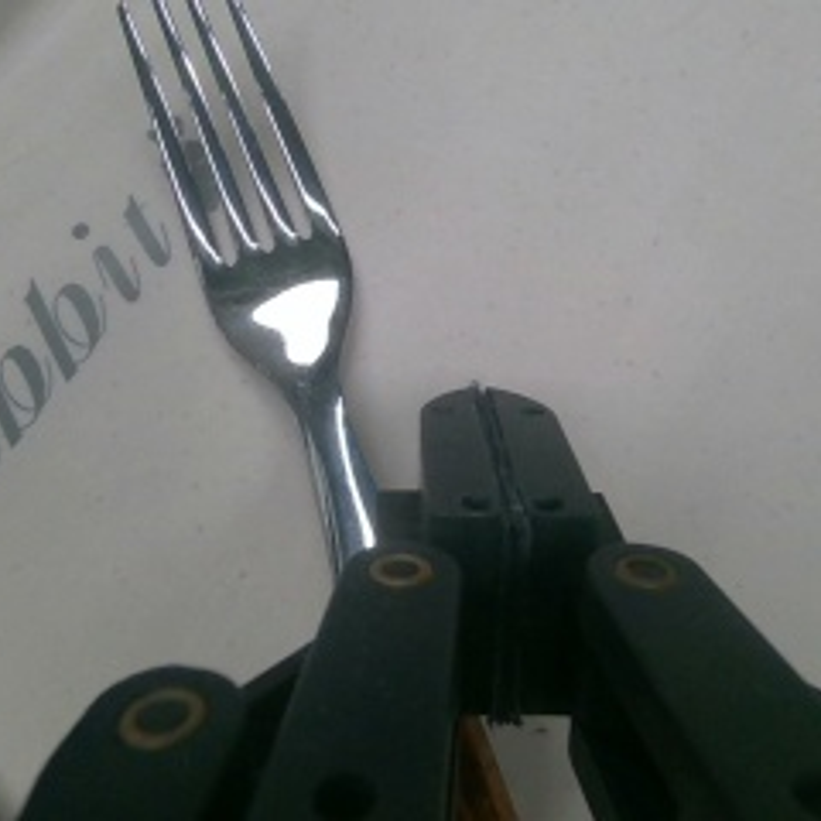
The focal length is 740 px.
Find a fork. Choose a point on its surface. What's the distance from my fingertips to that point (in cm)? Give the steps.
Where the fingertips would meet: at (472, 453), depth ≈ 11.2 cm
Fork: at (275, 268), depth ≈ 12.2 cm
Ahead = object depth - fingertip depth = 12.2 - 11.2 = 1.0 cm
Right of the fingertips ≈ -3.1 cm
Down from the fingertips ≈ -3.0 cm
Straight-line distance = √(ahead² + right² + down²) = √(1.0² + (-3.1)² + (-3.0)²) = 4.4 cm
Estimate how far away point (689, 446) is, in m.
0.113
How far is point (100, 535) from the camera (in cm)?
11.3
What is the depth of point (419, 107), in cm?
12.8
